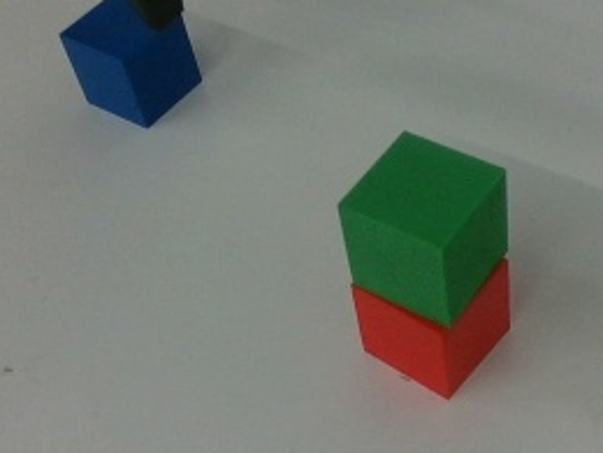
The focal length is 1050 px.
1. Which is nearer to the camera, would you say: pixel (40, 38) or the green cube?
the green cube
